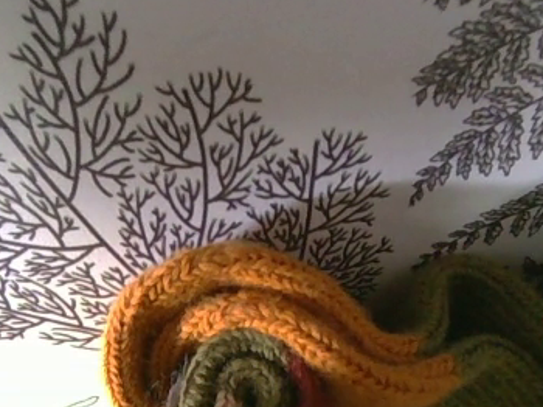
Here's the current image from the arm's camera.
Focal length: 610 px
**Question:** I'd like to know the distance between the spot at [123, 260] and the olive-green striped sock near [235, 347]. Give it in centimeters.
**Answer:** 1.9 cm.

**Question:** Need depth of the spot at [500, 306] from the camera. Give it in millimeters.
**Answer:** 86 mm.

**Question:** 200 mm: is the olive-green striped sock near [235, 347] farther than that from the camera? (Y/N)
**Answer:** N.

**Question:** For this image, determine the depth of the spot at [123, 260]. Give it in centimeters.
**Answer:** 7.8 cm.

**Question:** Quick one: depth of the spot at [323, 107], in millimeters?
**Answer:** 68 mm.

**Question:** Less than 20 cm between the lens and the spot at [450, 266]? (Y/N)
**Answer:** Y.

